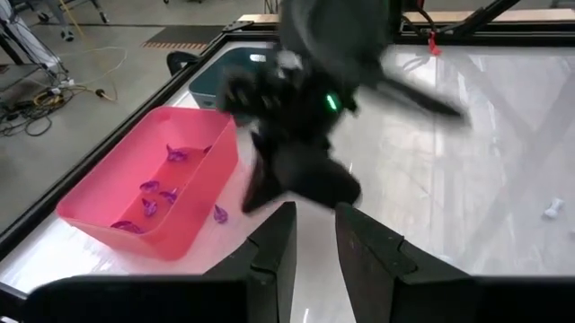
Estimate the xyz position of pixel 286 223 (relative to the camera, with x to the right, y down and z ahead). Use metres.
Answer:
(-0.001, 0.017, 0.085)

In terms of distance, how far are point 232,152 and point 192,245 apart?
0.122 metres

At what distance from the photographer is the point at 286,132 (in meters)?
0.237

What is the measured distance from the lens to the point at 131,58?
9.350ft

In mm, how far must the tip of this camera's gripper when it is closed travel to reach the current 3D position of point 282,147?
101

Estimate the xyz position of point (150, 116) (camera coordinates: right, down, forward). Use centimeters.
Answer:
(-18.6, -6.4, 38.5)

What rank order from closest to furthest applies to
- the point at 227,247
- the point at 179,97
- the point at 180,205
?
the point at 180,205
the point at 227,247
the point at 179,97

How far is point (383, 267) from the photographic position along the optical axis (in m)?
0.062

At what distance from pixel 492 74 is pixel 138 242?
55.1 centimetres

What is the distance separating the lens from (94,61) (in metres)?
2.921

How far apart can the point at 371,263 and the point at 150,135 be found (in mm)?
382

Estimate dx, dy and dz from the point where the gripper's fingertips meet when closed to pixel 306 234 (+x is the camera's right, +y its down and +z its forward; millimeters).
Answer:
(7, 54, 194)

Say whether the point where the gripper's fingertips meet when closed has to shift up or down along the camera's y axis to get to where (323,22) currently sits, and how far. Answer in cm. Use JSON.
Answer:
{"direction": "up", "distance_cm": 9.8}

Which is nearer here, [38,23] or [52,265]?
[52,265]

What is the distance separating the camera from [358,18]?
158mm

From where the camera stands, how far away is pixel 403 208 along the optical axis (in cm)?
31.1

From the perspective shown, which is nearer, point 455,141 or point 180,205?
point 180,205

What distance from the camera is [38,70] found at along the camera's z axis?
274.5 centimetres

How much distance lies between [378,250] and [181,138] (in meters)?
0.395

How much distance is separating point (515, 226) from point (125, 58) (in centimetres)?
339.8

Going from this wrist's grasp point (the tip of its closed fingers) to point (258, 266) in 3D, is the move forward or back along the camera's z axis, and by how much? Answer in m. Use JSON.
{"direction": "back", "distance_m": 0.048}

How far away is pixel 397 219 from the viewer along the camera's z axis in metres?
0.303

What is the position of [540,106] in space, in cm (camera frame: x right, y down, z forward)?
(34.6, -8.0, 39.8)

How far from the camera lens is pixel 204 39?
2.939 m

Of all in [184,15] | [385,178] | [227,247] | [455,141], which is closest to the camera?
[227,247]

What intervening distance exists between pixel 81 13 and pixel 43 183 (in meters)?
3.508
